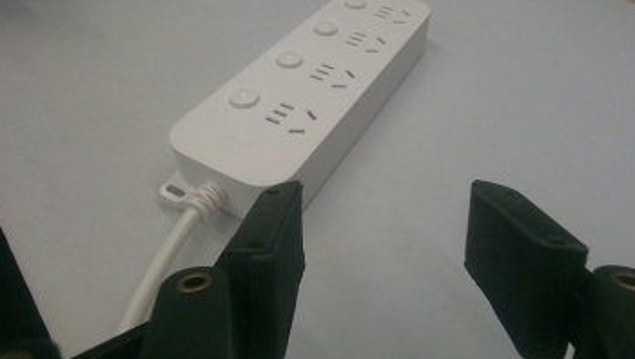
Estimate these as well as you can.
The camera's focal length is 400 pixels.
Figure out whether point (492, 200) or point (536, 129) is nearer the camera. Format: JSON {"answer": "point (492, 200)"}
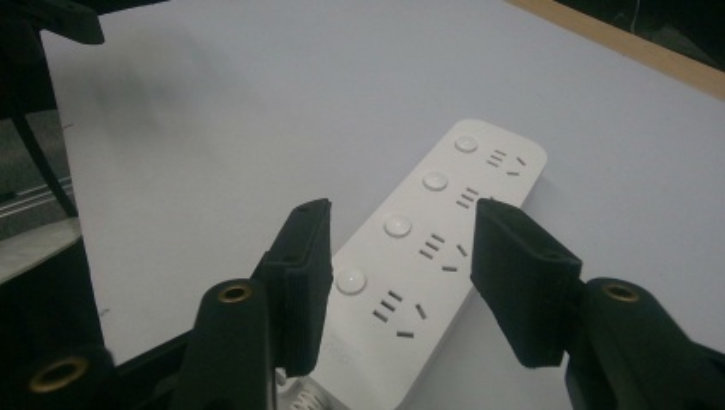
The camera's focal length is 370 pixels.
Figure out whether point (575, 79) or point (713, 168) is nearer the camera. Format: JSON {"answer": "point (713, 168)"}
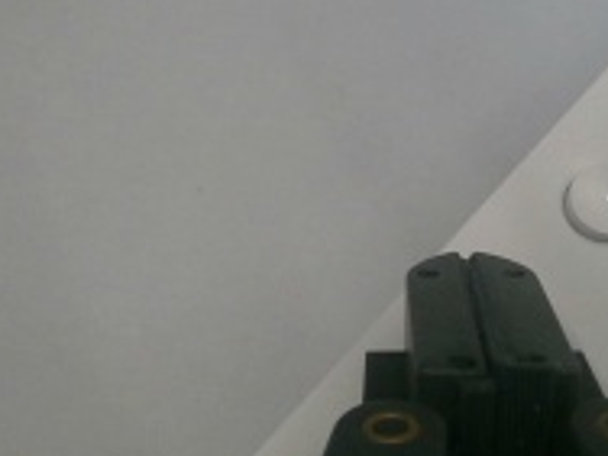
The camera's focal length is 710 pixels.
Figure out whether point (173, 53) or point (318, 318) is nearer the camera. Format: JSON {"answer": "point (318, 318)"}
